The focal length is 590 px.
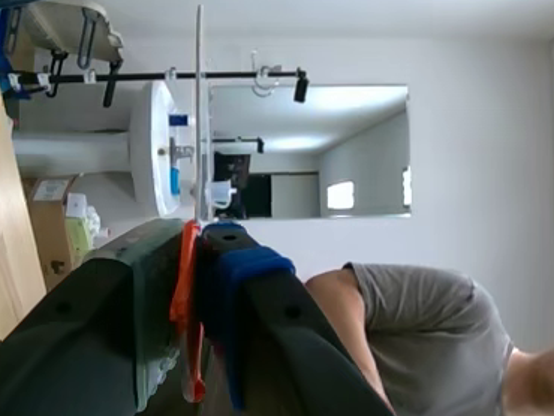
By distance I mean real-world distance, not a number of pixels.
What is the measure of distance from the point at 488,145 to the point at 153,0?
1509mm

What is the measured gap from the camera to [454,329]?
100.2 cm

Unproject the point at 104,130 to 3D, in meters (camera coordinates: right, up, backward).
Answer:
(-0.705, 0.314, -2.365)

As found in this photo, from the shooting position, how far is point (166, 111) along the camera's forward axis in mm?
2339

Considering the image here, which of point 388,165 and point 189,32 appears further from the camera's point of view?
point 388,165

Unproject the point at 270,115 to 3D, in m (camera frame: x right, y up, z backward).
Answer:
(-0.033, 0.418, -2.683)

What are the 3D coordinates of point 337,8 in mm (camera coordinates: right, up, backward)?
(223, 742, -2205)

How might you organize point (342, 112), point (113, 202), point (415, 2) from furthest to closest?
point (342, 112)
point (113, 202)
point (415, 2)

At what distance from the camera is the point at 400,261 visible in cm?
255.2

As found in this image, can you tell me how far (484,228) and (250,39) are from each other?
128.6cm

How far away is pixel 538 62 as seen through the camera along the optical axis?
101.65 inches

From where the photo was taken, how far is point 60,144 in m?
2.25

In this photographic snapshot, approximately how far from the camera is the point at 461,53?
255.5 cm

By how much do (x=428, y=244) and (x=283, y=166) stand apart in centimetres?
72.9

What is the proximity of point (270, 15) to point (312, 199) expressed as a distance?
0.86 metres

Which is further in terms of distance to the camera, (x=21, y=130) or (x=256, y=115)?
(x=256, y=115)

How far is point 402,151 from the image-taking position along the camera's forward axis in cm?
259.5

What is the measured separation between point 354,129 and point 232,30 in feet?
2.43

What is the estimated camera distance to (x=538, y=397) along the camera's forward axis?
0.99m

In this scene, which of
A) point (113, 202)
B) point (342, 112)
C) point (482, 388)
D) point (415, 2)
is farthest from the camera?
point (342, 112)

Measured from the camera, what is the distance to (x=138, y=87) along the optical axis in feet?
7.81

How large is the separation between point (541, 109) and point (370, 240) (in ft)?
3.05

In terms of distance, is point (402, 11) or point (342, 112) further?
point (342, 112)
